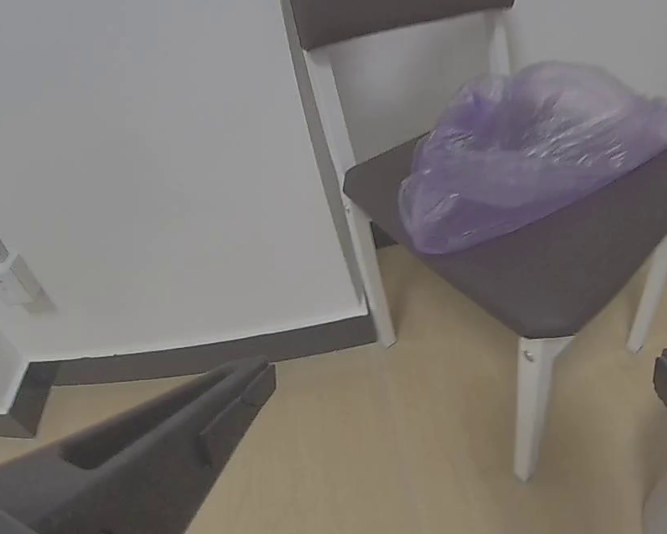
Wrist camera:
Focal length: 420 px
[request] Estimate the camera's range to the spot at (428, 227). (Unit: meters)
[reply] 0.398 m
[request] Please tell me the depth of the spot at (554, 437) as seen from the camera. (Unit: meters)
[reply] 0.643 m
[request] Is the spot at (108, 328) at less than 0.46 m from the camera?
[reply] no
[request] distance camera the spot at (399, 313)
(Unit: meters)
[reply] 0.933 m
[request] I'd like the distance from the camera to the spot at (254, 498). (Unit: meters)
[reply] 0.727 m
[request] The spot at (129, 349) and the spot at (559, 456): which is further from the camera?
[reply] the spot at (129, 349)
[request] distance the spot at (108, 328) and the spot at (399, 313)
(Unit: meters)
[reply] 0.607 m
